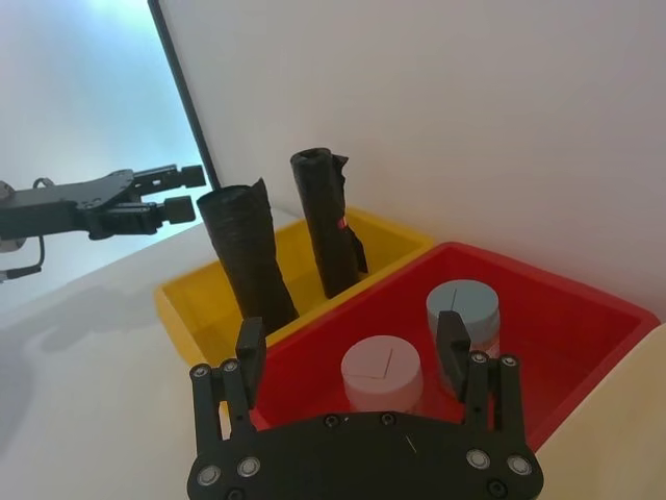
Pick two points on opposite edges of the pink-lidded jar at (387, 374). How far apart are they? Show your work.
Physical span ~ 4.8 cm
Edges: (341, 374), (421, 374)
Span in pixels = 421 - 341 = 80 px
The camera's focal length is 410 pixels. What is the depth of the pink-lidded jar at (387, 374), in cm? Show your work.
Depth = focal length * physical span / span in pixels = 410 * 4.8 / 80 = 24.6 cm
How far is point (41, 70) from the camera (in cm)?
74.5
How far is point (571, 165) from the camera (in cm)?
29.7
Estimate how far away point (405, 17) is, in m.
0.357
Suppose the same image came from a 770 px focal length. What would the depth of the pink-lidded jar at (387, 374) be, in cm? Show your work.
Depth = focal length * physical span / span in pixels = 770 * 4.8 / 80 = 46.2 cm
